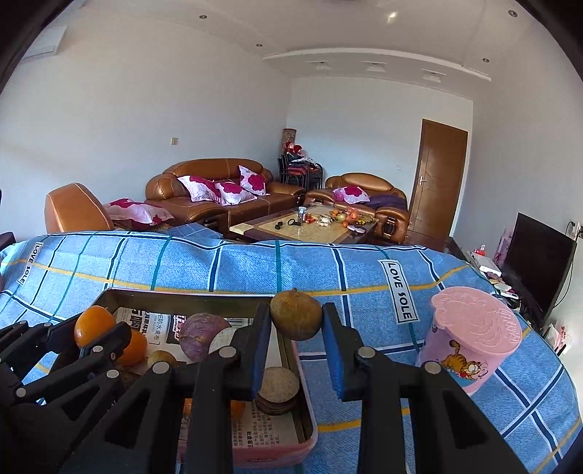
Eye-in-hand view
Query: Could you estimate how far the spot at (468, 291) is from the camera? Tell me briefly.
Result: 0.18 meters.
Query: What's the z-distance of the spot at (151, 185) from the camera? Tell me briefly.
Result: 2.04 meters or so.
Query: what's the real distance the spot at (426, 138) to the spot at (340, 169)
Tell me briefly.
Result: I get 1.81 meters.
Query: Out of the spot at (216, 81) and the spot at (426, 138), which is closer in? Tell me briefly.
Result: The spot at (216, 81), I think.
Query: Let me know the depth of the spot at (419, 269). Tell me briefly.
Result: I'd say 0.30 meters.
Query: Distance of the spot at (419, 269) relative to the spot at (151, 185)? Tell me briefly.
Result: 2.59 meters
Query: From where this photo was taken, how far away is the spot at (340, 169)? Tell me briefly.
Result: The camera is 3.99 meters from the spot at (340, 169).
